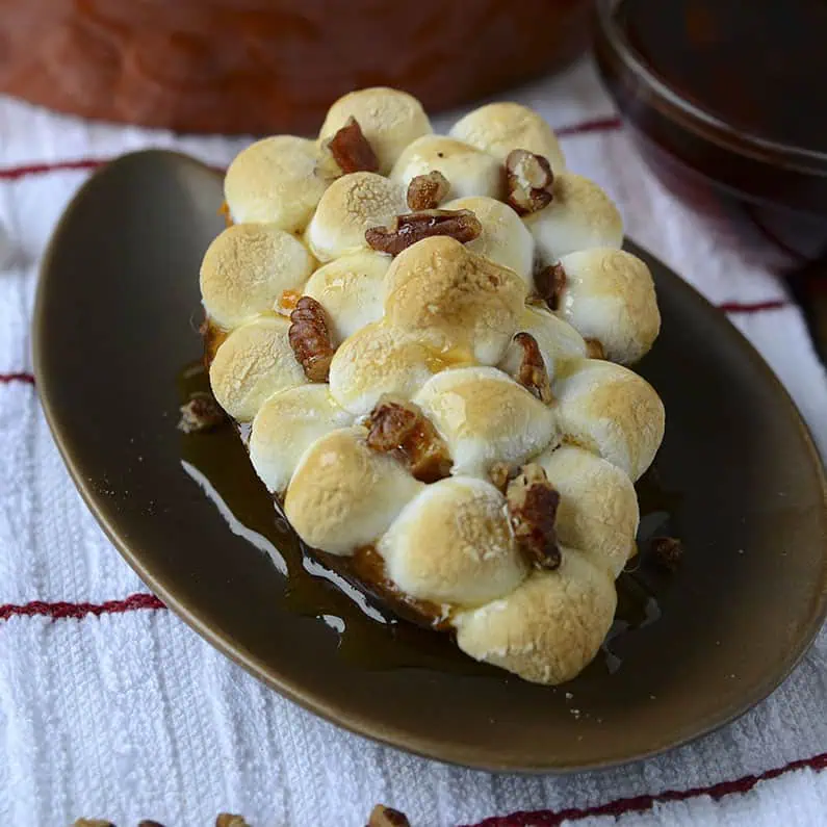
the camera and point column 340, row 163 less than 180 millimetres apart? no
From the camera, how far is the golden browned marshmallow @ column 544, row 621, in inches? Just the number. 9.9
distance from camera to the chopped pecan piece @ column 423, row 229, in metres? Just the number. 0.277
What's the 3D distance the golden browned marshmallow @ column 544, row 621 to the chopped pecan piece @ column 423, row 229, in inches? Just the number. 2.6
